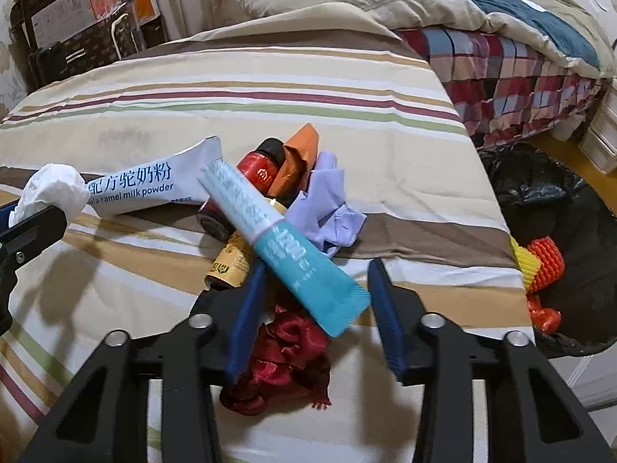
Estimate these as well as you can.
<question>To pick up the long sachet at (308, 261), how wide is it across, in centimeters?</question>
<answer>1.9 cm.</answer>
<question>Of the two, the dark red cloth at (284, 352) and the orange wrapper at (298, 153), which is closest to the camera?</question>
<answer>The dark red cloth.</answer>
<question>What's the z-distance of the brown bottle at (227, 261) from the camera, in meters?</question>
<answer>0.122 m.</answer>
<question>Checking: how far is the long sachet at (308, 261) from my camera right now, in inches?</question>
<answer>4.4 in.</answer>
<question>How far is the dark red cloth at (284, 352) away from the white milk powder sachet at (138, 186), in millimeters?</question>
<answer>123 mm.</answer>
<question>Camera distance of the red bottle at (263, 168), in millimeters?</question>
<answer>163 mm.</answer>
